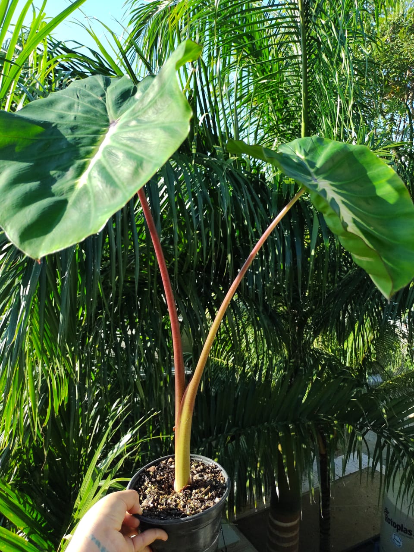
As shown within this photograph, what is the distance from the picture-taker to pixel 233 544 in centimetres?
216

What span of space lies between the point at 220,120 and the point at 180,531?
1.41m

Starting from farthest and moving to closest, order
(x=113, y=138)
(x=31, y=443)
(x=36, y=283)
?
1. (x=31, y=443)
2. (x=36, y=283)
3. (x=113, y=138)

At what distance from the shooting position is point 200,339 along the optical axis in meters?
1.34

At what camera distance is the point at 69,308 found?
100 centimetres

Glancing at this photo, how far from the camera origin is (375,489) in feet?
9.80

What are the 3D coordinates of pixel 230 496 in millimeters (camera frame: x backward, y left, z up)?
(-1280, -76, -712)

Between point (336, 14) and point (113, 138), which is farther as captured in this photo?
point (336, 14)

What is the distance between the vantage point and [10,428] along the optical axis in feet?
3.64

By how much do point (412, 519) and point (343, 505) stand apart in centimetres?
83

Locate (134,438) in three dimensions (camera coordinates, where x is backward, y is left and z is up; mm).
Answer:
(-1376, 252, -565)

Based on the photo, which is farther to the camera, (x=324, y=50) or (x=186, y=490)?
(x=324, y=50)

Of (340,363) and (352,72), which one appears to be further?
(340,363)

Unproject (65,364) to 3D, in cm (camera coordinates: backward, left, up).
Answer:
(-113, 40, -25)

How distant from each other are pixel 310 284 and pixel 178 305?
0.54 m

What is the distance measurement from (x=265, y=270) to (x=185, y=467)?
0.74m

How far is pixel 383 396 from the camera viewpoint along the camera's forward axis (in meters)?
1.54

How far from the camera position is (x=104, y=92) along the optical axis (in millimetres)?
685

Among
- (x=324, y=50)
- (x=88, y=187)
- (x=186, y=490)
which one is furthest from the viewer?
(x=324, y=50)

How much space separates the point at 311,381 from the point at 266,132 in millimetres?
1139

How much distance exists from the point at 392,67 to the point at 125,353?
11.0 ft

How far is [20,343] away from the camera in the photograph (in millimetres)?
937

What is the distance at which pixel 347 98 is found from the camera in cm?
162
